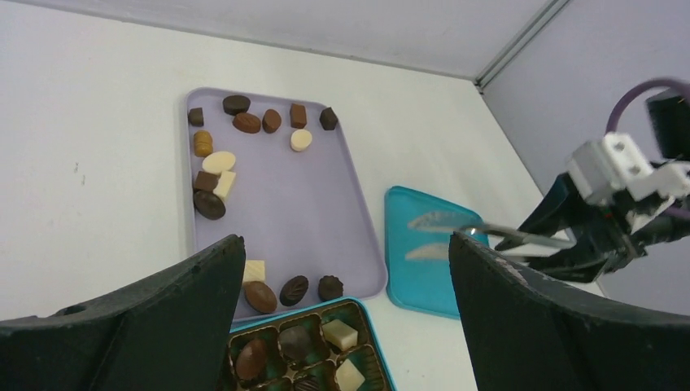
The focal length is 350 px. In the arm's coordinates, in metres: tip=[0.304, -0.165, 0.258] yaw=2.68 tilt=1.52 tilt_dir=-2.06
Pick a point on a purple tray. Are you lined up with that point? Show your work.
Purple tray: pixel (298, 213)
Spot straight below the gripper: (244, 351)
Gap right in the image ≈ 0.042 m
Gap up in the image ≈ 0.169 m
Image right, in the arm's axes = (cos(yaw), sin(yaw)) = (cos(2.68), sin(2.68)) = (-0.895, 0.445)
Image up, in the arm's axes = (-sin(yaw), cos(yaw)) = (-0.445, -0.895)
Move = gap right × image right + gap up × image up = 0.042 × (-0.895, 0.445) + 0.169 × (-0.445, -0.895) = (-0.113, -0.133) m
New position = tip + move = (0.304, -0.165) + (-0.113, -0.133) = (0.191, -0.298) m
Length of the move = √((-0.113)² + (-0.133)²) = 0.175 m
Lined up (within 0.02 m)? 0.175 ≥ 0.02, so no
